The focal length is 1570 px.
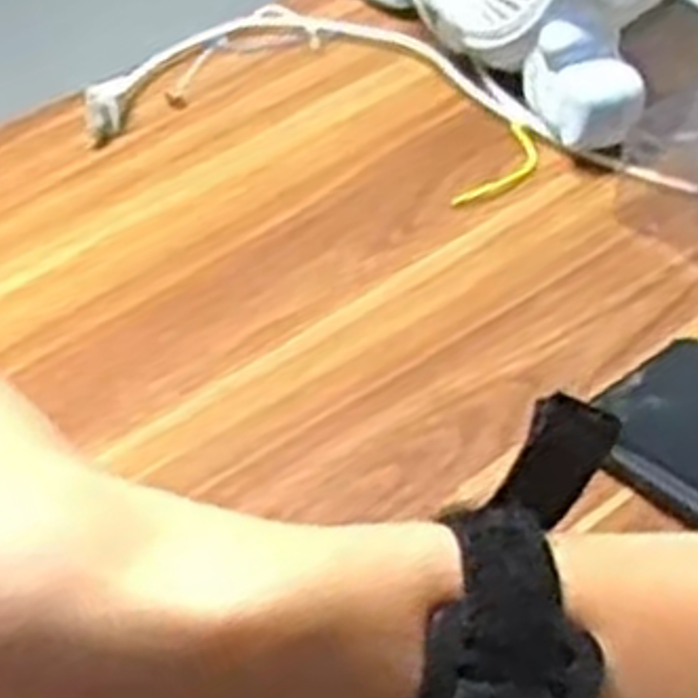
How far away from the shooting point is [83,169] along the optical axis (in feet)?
2.722

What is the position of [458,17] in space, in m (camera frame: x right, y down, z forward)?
(0.061, -0.183, 0.863)

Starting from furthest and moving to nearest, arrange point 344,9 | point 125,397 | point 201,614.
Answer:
point 344,9 > point 125,397 > point 201,614

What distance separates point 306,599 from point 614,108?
535mm

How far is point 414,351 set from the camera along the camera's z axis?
69.7 cm

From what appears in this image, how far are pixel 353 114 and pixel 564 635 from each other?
1.862 feet

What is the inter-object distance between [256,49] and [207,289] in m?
0.235

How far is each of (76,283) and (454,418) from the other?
0.206 m

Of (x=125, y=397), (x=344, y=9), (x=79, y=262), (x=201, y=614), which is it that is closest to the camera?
(x=201, y=614)

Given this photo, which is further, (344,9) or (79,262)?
(344,9)

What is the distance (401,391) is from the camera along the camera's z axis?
681 millimetres

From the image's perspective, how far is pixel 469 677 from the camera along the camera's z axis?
307 mm

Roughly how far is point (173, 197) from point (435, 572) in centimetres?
51.3

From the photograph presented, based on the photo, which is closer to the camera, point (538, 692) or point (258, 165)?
point (538, 692)

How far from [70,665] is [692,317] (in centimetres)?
48.7

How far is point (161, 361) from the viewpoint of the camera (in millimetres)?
711

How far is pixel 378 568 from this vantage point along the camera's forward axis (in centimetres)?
31.0

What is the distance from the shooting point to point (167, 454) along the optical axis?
0.666 m

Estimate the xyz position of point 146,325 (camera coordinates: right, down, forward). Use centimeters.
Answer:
(-9.4, -1.1, 73.1)

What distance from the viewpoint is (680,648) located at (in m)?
0.346

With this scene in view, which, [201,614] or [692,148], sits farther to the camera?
[692,148]

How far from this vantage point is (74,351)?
72.0 cm

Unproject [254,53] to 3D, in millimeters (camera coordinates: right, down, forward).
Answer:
(-56, -174, 916)
